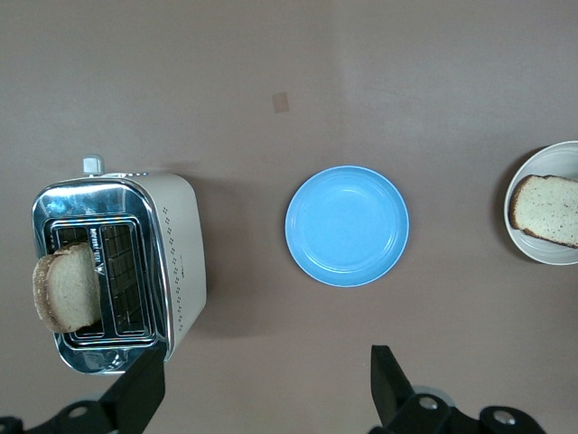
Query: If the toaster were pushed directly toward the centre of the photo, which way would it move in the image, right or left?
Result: right
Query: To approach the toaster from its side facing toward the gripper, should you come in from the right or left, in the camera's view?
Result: right
